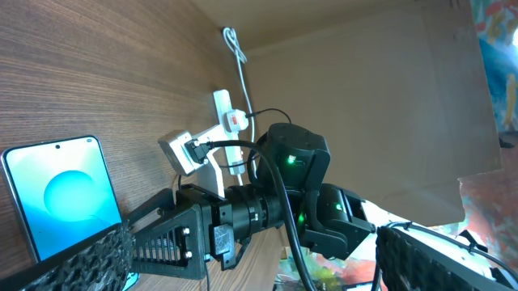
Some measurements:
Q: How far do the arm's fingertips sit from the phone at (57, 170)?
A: 0.202 m
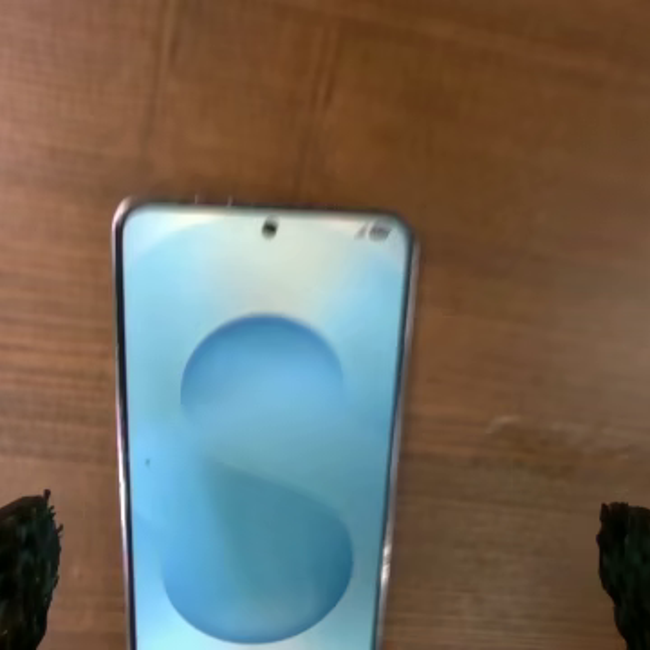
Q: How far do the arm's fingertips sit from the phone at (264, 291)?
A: 0.068 m
